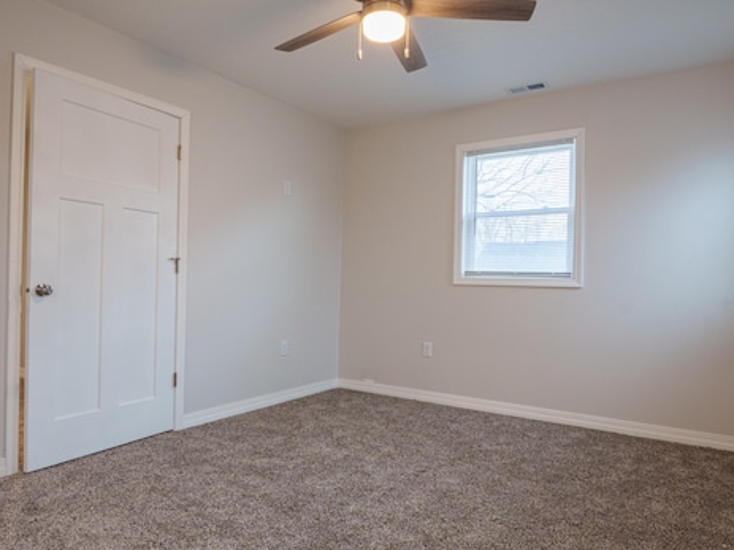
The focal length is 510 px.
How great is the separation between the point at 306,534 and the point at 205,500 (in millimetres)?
591

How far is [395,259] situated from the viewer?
4.57 metres

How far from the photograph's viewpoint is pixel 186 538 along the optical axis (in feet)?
6.49

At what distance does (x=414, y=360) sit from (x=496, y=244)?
1.22 metres

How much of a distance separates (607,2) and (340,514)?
2799 millimetres

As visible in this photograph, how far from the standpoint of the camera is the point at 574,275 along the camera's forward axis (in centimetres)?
371

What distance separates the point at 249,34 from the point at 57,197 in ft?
4.68

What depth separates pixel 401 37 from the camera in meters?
2.43

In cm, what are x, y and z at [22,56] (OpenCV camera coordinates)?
(-176, -112, 265)

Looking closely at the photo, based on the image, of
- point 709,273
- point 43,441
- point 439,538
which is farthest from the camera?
point 709,273

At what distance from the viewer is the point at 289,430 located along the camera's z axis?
11.2 ft

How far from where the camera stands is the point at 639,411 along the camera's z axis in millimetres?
3447

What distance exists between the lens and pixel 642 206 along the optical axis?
11.4 feet

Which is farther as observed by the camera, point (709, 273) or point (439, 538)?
point (709, 273)

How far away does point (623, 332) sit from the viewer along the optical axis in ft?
11.5

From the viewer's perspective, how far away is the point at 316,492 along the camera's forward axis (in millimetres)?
2422

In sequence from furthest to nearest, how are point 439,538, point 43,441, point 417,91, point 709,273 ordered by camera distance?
point 417,91 → point 709,273 → point 43,441 → point 439,538

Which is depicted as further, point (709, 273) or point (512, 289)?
point (512, 289)

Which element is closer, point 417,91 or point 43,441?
point 43,441

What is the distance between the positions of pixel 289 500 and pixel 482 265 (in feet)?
8.27

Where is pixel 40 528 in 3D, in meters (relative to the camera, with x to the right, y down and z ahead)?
(-1.31, 1.02, 2.05)

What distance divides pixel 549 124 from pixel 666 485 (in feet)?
8.39

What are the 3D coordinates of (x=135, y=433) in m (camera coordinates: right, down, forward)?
(-1.43, 0.98, 3.17)
